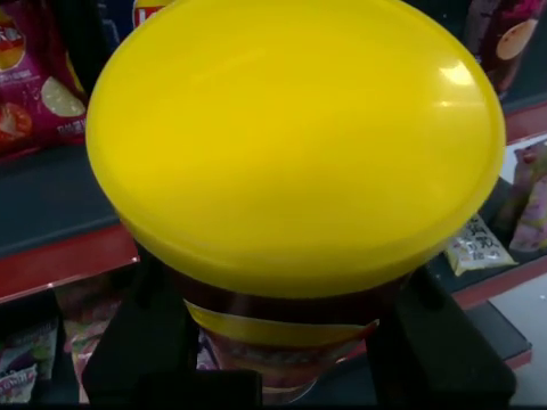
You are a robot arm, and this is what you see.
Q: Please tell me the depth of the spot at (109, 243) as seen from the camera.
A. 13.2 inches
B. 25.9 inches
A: A. 13.2 inches
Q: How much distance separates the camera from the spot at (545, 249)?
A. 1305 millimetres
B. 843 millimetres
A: B. 843 millimetres
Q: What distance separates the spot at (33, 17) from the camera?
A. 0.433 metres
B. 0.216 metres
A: A. 0.433 metres
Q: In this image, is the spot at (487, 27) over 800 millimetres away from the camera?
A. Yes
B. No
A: B. No
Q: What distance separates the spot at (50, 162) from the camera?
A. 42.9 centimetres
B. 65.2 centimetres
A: A. 42.9 centimetres
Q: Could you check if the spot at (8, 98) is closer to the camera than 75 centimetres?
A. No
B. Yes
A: B. Yes
